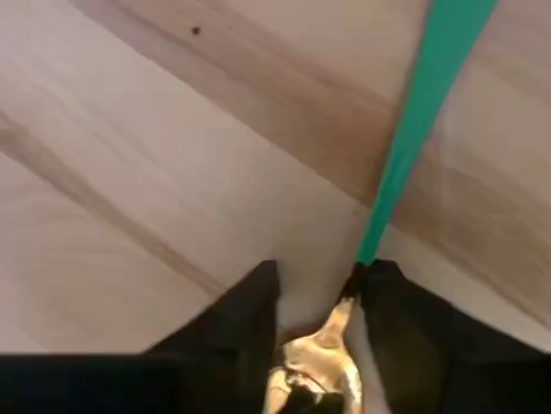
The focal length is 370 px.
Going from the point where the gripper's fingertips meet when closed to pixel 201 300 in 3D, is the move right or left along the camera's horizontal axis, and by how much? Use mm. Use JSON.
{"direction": "left", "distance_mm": 33}

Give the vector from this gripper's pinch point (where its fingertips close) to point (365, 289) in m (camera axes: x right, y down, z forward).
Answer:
(0.008, 0.000, -0.017)

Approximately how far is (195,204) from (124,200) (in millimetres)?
17

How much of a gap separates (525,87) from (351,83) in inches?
1.46

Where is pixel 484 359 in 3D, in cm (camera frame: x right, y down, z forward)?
(3.1, 2.3, 5.3)

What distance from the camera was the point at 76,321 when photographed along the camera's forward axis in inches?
4.02

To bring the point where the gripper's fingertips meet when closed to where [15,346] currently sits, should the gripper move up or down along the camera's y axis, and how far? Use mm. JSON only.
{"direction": "down", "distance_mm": 19}

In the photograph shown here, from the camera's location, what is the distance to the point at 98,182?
95mm

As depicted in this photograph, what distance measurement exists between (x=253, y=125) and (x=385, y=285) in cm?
4.7

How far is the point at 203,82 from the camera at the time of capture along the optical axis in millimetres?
85

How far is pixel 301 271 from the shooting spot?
3.53 inches

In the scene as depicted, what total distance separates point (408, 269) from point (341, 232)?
0.060 ft

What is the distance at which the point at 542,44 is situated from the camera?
3.01 inches

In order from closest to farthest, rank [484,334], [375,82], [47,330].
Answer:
[484,334] < [375,82] < [47,330]

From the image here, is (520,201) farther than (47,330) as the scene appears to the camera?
No

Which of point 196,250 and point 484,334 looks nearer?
point 484,334

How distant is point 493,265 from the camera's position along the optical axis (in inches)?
3.28

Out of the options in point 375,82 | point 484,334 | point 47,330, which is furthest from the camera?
point 47,330

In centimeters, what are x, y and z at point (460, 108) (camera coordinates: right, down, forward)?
(4.1, -2.2, 8.0)

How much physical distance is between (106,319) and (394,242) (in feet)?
0.255

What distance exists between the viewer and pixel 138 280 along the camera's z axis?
92 mm

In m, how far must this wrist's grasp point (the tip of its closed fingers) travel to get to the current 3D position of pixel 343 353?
0.023

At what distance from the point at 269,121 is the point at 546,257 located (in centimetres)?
7.1

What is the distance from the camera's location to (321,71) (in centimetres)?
8.3

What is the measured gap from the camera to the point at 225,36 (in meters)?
0.084

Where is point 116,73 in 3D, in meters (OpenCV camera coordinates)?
(-0.037, -0.031, 0.087)
